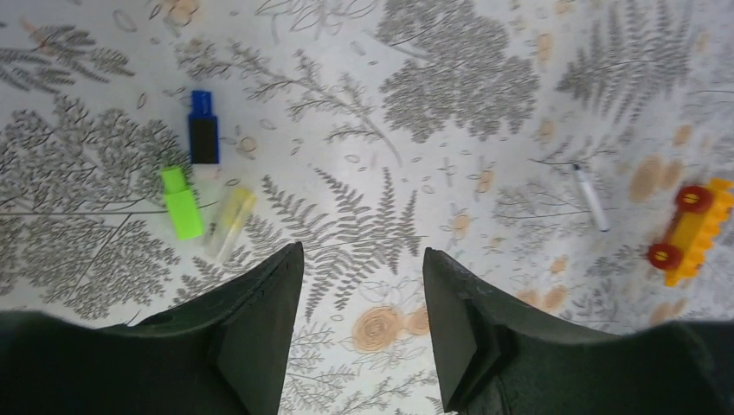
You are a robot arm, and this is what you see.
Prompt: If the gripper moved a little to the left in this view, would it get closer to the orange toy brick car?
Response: No

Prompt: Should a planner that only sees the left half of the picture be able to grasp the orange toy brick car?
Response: No

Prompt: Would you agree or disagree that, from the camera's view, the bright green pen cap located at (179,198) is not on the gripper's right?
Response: Agree

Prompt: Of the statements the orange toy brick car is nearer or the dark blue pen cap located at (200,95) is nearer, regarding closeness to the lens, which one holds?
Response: The dark blue pen cap is nearer

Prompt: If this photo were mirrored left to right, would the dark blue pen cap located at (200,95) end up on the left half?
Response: No

